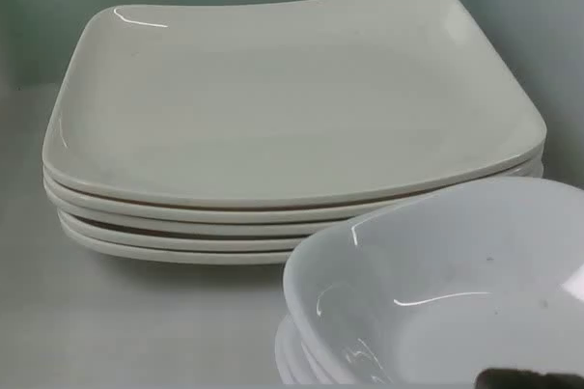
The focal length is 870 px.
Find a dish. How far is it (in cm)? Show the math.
Pixel: (292, 93)
Edges: (51, 117), (518, 85)
Span in the image = √((518 − 51)² + (117 − 85)²) = 468 px
Actual span ≈ 22.9 cm
Distance = focal length × actual span ÷ span in the image = 870 × 22.9 ÷ 468 = 42.6 cm
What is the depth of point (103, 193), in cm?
36.2
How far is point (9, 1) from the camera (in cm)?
58.4
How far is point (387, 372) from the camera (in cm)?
26.1
